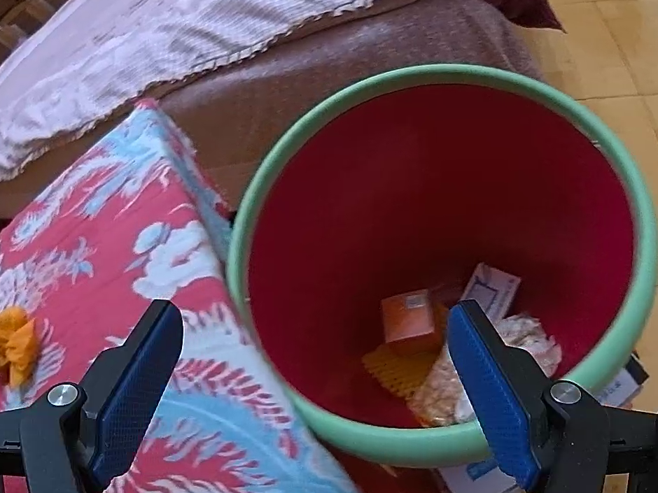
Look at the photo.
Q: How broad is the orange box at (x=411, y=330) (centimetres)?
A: 4.7
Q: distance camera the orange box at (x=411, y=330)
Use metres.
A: 0.349
